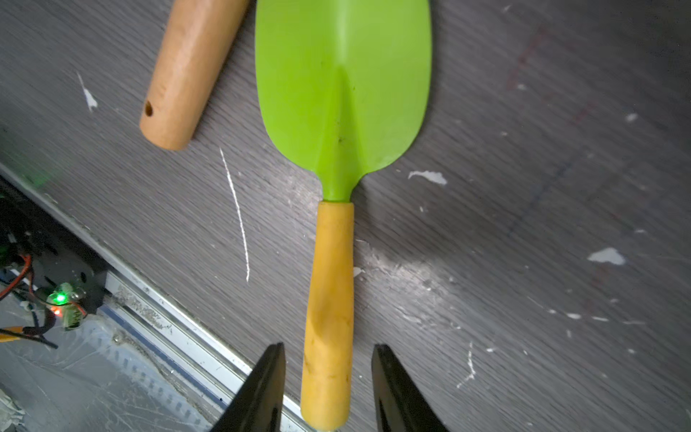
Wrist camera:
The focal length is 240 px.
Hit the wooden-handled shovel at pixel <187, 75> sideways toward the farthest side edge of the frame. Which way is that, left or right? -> Right.
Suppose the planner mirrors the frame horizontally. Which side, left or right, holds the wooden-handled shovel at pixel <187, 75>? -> Right.
